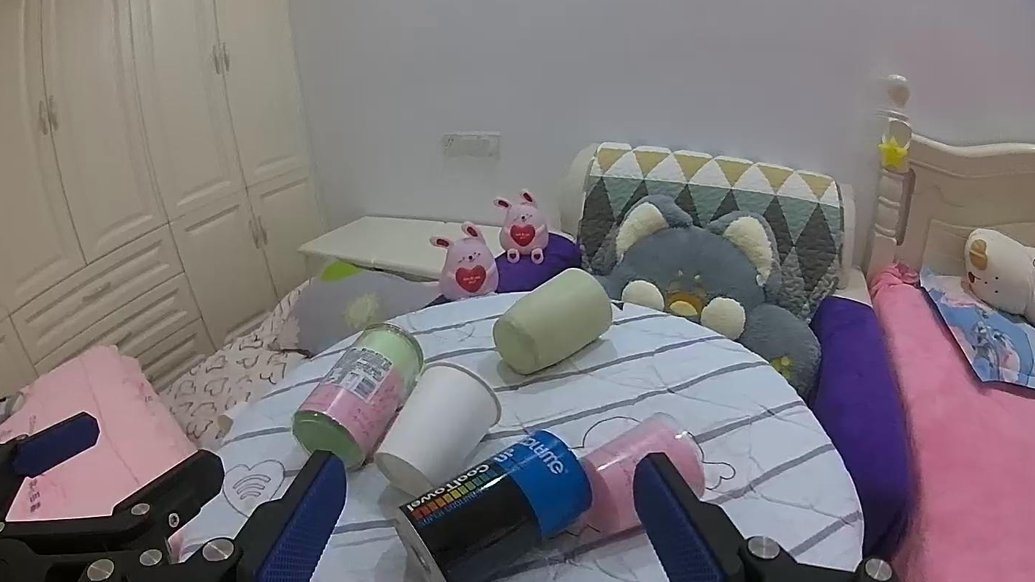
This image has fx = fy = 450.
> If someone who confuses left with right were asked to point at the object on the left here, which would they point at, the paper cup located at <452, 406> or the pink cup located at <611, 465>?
the pink cup
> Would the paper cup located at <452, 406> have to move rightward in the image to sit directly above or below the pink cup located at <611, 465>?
yes
